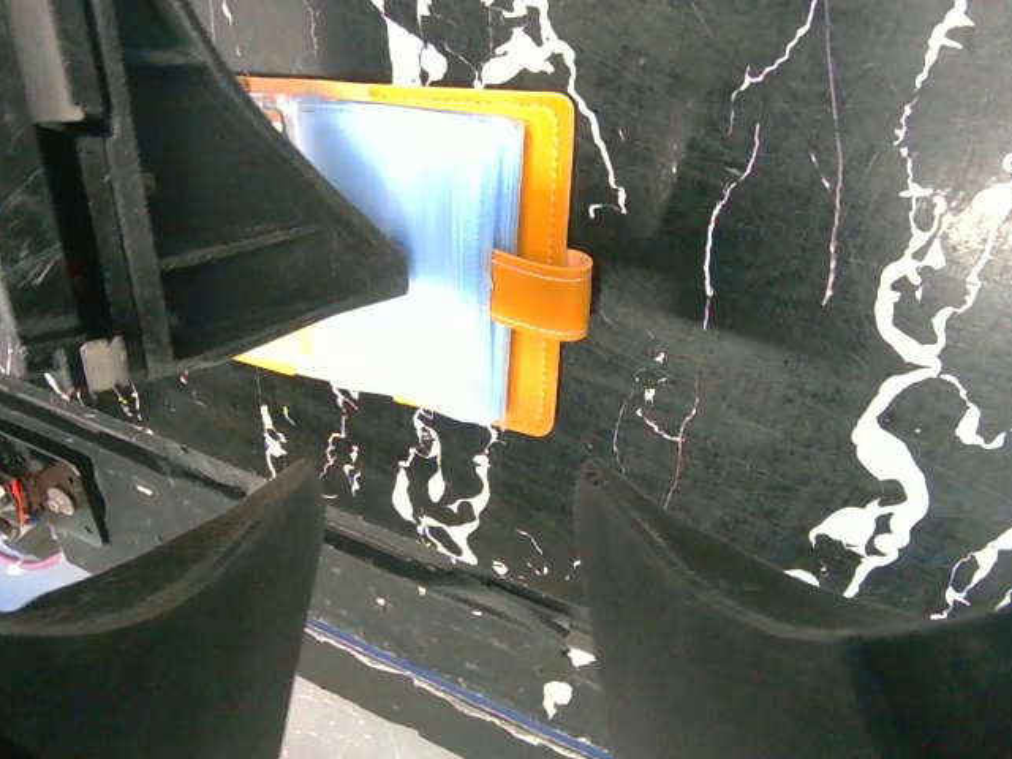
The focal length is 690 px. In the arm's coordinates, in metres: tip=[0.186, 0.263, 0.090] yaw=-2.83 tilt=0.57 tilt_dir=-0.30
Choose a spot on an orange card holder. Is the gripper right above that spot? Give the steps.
Orange card holder: pixel (539, 277)
Spot straight below the gripper: (554, 340)
Error right in the picture ≈ -0.002 m
Error up in the picture ≈ 0.024 m
Picture right, in the arm's axes = (cos(yaw), sin(yaw)) = (cos(-2.83), sin(-2.83)) = (-0.952, -0.307)
Picture up, in the arm's axes = (-sin(yaw), cos(yaw)) = (0.307, -0.952)
Move = error right * picture right + error up * picture up = -0.002 * (-0.952, -0.307) + 0.024 * (0.307, -0.952) = (0.009, -0.022) m
New position = tip + move = (0.186, 0.263) + (0.009, -0.022) = (0.195, 0.241) m
Length of the move = sqrt(0.009^2 + (-0.022)^2) = 0.024 m
Lined up (within 0.02 m)? 0.024 >= 0.02, so no
